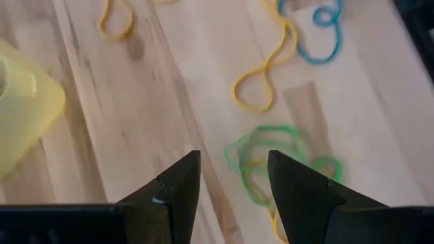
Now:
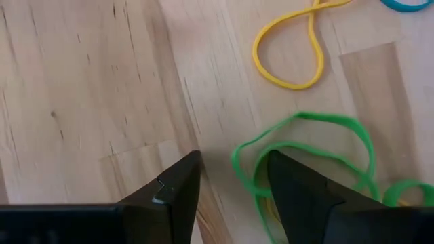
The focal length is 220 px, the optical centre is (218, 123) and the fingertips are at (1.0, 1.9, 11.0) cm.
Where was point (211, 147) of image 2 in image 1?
[211, 147]
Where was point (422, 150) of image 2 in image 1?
[332, 142]
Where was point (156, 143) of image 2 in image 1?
[181, 146]
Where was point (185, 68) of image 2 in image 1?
[195, 104]
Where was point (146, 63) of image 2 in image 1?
[173, 103]
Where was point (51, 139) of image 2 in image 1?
[122, 149]
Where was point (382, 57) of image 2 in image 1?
[306, 90]
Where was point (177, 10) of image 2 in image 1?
[189, 75]
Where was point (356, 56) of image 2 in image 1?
[291, 90]
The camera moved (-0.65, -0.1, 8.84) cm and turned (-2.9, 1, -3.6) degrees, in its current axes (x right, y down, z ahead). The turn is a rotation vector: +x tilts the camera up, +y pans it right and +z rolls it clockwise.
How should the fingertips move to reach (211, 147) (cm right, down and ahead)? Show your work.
Same point in image 1: (211, 147)
Lens distortion: small
Corrected for the turn = (211, 147) rotated by (2.9, -1, 3.6) degrees = (206, 135)
Shift in y = 135 - 147 = -12 px
Pixels from centre = 135 - 123 = 12 px
Depth = (focal length · move down - pixels from centre · move ahead) / shift = (220 · (-0.1) - 12 · 8.84) / (-12) = (-22 - 106.08) / (-12) = -128.08 / (-12) = 10.7 cm
Right of the camera = (x - centre x) · depth / focal length = (211 - 218) · 10.7 / 220 = -0.3 cm
Down from the camera = (y - centre y) · depth / focal length = (147 - 123) · 10.7 / 220 = 1.2 cm
Offset = (right, down, depth) - fingertips = (-0.3, 1.2, 10.7) - (1.0, 1.9, 11.0) = (-1.3, -0.7, -0.3) cm
If I closed now, would that point be between the fingertips? yes
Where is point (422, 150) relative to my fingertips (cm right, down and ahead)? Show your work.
Same point in image 1: (332, 142)
Lens distortion: small
Corrected for the turn = (332, 142) rotated by (2.9, -1, 3.6) degrees = (326, 138)
Shift in x = 326 - 422 = -96 px
Pixels from centre = 326 - 218 = 108 px
Depth = (focal length · move right - pixels from centre · move ahead) / shift = (220 · (-0.65) - 108 · 8.84) / (-96) = (-143 - 954.72) / (-96) = -1097.72 / (-96) = 11.4 cm
Right of the camera = (x - centre x) · depth / focal length = (422 - 218) · 11.4 / 220 = 10.6 cm
Down from the camera = (y - centre y) · depth / focal length = (150 - 123) · 11.4 / 220 = 1.4 cm
Offset = (right, down, depth) - fingertips = (10.6, 1.4, 11.4) - (1.0, 1.9, 11.0) = (9.6, -0.5, 0.4) cm
If I closed now, would that point be between the fingertips? no
